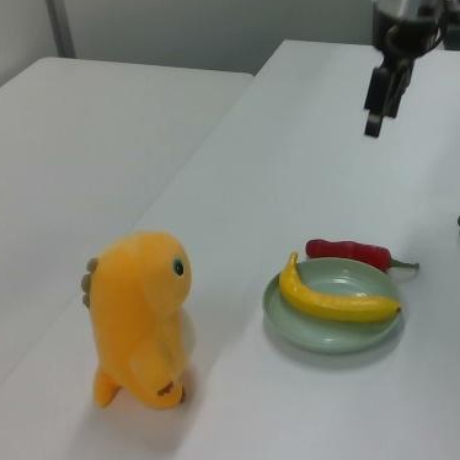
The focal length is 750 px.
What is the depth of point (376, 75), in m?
1.010
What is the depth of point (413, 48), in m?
1.013
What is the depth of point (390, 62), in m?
1.025
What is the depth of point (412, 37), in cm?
100.4
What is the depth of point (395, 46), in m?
1.013
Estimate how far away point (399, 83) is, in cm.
104.3
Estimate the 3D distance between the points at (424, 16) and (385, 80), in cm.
9.5
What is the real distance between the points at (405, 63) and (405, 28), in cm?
7.4
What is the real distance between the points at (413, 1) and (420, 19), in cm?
3.5
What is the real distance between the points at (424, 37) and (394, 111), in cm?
14.9
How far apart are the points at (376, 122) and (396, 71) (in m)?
0.073
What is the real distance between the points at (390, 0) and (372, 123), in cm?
16.7
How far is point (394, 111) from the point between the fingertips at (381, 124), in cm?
4.4
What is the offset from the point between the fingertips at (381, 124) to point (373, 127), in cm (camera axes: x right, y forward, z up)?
-2.2, -5.4, -1.2
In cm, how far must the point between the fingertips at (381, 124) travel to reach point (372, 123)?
6.1
